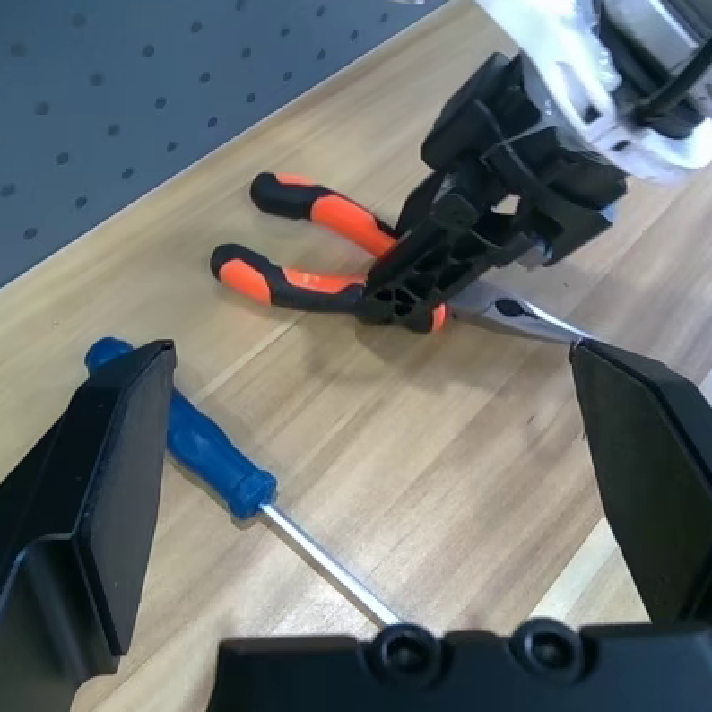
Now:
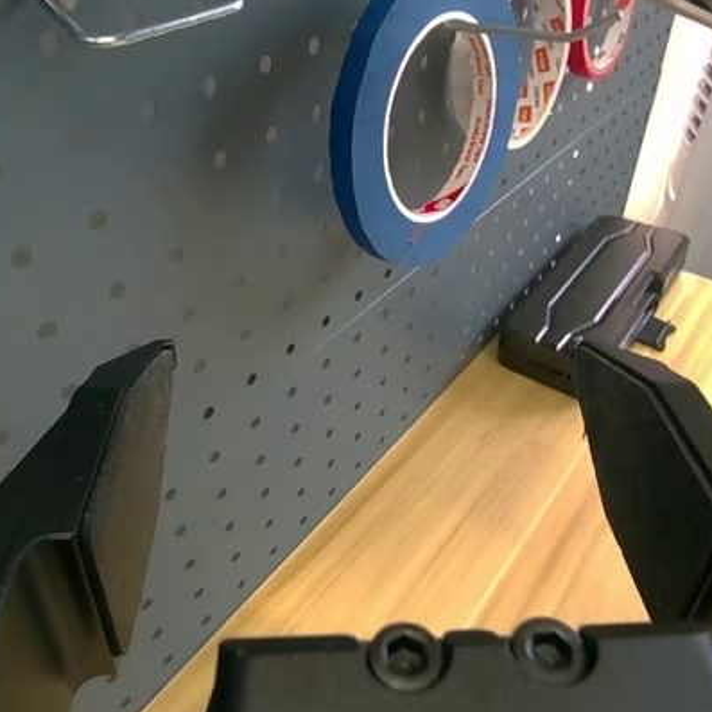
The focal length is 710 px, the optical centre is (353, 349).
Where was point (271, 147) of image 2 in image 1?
out of view
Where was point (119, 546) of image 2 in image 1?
on the gripper
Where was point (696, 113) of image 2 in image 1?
out of view
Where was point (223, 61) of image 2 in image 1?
out of view
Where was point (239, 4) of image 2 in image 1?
out of view
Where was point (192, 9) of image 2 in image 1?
out of view
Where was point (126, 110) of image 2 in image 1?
out of view
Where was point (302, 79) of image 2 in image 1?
out of view
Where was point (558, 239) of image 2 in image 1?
out of view
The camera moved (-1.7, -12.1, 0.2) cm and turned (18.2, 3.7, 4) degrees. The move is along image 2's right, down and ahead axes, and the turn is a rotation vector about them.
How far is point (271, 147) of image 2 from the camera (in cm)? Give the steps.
In image 1: out of view, so can't triangulate
Depth ≈ 23.2 cm
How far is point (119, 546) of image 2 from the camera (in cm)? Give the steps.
In image 1: it moves with the camera, so can't triangulate
Depth ≈ 9.3 cm
